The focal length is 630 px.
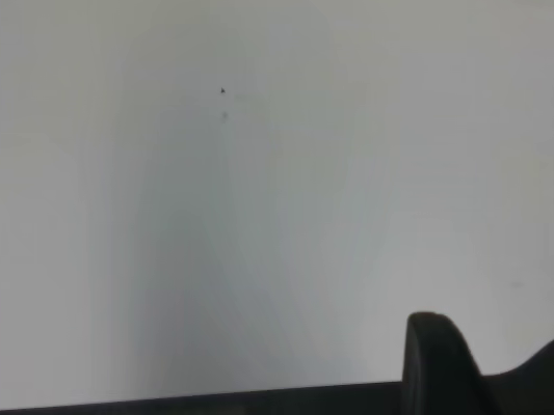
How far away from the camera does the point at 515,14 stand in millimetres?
526

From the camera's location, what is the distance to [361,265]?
47.8cm

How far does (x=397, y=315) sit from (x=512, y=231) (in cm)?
10.8

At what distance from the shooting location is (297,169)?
1.637 ft

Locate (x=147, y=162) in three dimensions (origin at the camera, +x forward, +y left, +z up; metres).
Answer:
(0.505, 0.103, 0.036)

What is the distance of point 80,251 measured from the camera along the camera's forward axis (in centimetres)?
48.9

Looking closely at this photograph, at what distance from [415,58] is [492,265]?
6.94 inches

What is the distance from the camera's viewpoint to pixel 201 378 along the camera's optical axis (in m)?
0.46

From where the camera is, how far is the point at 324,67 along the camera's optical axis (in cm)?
52.0

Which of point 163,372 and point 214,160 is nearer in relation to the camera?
point 163,372

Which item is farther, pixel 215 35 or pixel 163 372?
pixel 215 35

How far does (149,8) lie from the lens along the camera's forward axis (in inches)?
21.26

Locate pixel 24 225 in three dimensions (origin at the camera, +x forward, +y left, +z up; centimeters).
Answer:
(49.6, 19.6, -1.4)

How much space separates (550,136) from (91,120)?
1.184ft

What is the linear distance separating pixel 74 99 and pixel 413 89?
274 mm

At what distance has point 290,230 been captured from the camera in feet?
1.60

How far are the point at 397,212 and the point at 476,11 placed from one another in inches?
7.21

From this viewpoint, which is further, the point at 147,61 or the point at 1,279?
the point at 147,61

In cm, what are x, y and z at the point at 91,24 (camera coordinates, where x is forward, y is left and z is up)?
(53.8, 15.5, 15.4)

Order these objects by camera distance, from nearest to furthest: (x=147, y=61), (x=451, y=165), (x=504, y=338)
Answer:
(x=504, y=338), (x=451, y=165), (x=147, y=61)

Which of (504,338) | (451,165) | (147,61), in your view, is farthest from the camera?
(147,61)

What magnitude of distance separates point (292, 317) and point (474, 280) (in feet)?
0.45

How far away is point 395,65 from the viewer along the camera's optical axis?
51.8 cm
